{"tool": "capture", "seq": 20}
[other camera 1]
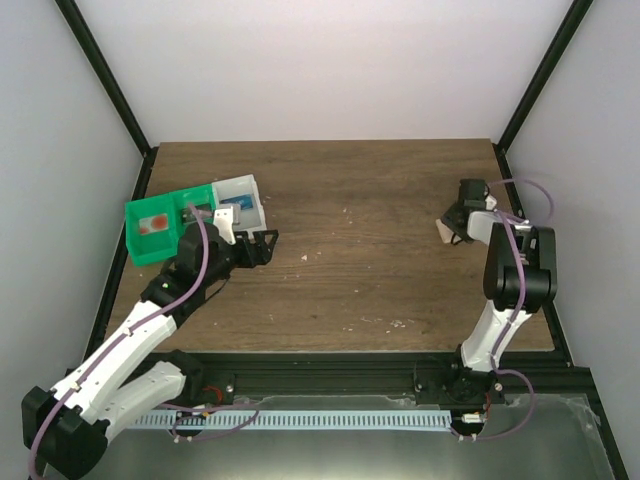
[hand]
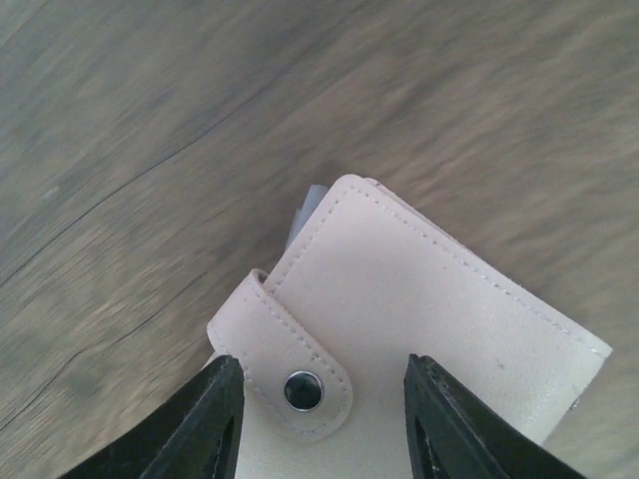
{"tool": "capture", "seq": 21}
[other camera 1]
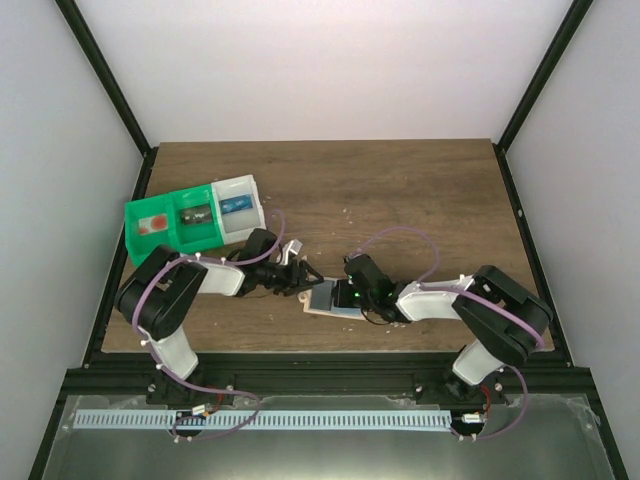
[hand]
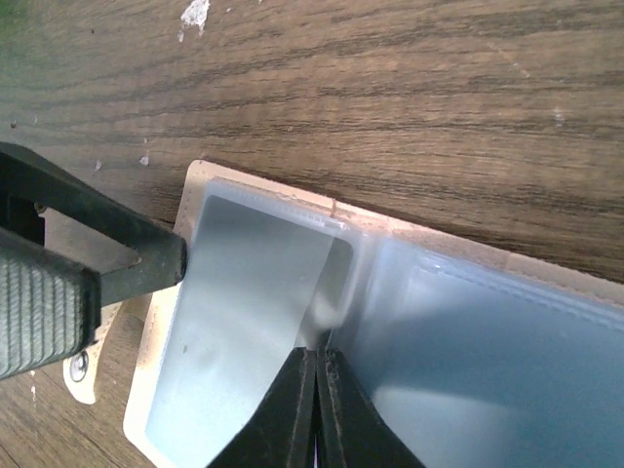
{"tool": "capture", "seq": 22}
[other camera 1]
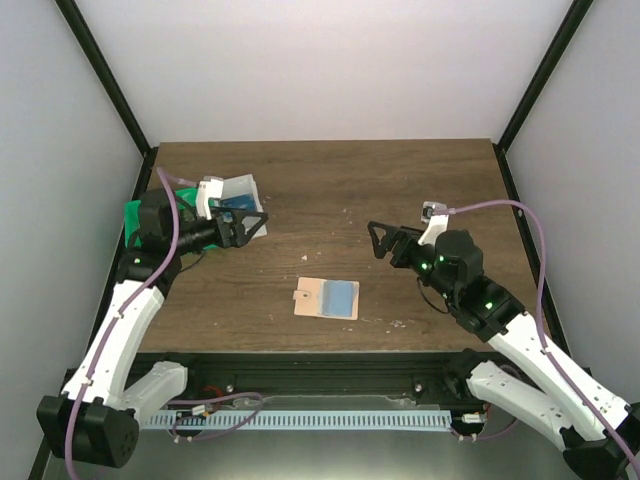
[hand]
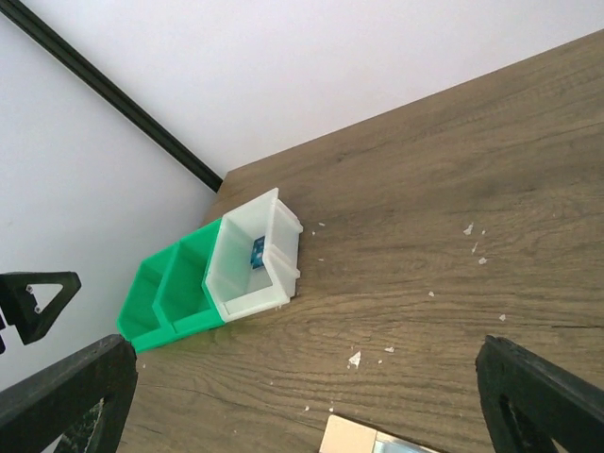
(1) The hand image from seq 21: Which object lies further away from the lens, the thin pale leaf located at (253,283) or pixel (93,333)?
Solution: the thin pale leaf located at (253,283)
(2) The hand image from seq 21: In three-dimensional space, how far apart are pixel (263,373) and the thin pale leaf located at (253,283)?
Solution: 2.5 cm
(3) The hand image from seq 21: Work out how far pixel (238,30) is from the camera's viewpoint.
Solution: 12.6 cm
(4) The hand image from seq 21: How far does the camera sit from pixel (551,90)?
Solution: 7.8 cm
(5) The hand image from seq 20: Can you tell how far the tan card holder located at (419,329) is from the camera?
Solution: 9.4 cm
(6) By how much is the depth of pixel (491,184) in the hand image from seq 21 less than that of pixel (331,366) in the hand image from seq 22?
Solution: 34.2 cm
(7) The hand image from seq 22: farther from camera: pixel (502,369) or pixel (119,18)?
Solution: pixel (119,18)
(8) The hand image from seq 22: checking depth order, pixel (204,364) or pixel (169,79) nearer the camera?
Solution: pixel (204,364)
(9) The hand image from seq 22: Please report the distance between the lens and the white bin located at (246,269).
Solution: 62.0 cm
